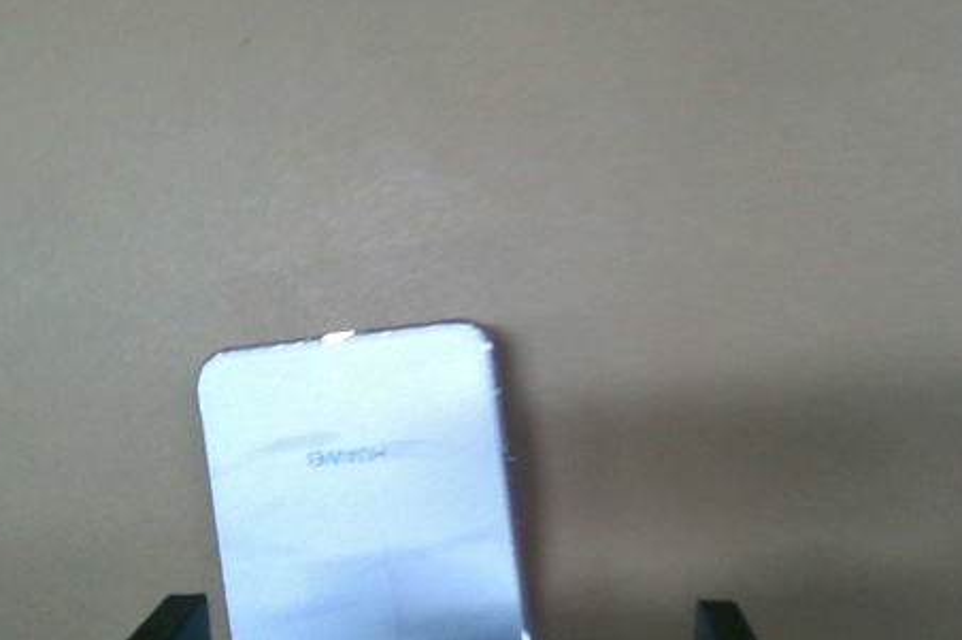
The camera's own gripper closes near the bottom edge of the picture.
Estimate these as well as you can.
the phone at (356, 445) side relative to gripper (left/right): left
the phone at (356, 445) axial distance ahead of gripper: 3.9 cm
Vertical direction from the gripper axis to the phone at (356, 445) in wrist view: up
